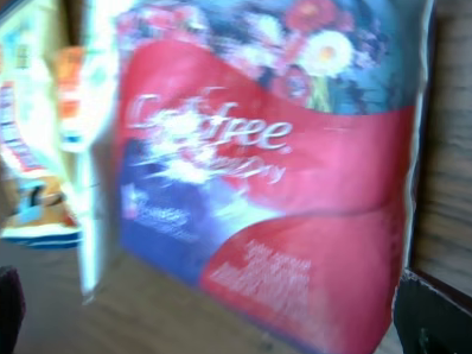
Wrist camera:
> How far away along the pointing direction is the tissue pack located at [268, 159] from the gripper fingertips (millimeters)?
About 39 millimeters.
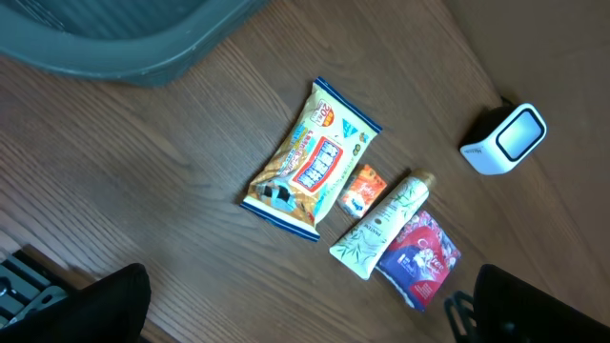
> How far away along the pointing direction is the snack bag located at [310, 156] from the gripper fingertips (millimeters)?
About 339 millimeters.
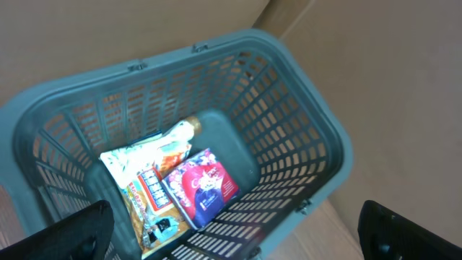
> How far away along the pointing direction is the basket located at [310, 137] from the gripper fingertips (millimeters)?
About 322 millimeters.
